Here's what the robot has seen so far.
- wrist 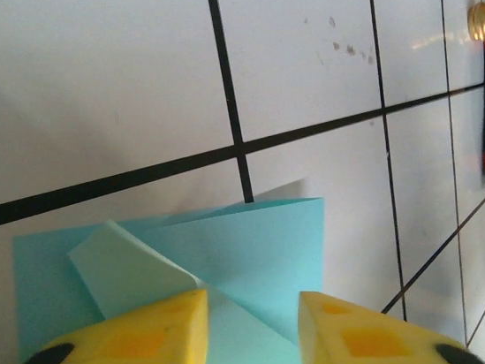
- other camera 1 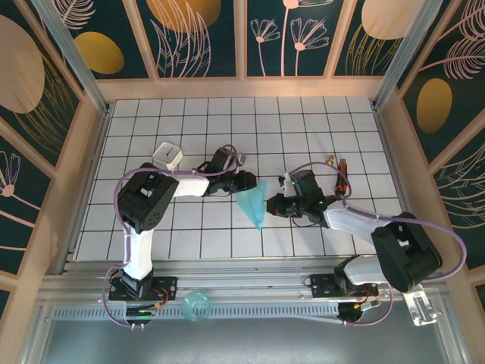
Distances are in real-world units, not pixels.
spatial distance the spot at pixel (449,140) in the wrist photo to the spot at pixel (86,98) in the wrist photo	24cm
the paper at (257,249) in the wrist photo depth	11cm
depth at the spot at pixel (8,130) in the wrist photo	7cm
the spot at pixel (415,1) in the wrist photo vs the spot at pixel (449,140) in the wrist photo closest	The spot at pixel (415,1) in the wrist photo
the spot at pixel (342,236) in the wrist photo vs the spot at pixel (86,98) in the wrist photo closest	The spot at pixel (86,98) in the wrist photo
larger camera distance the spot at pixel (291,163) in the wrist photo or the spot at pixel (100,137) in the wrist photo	The spot at pixel (291,163) in the wrist photo
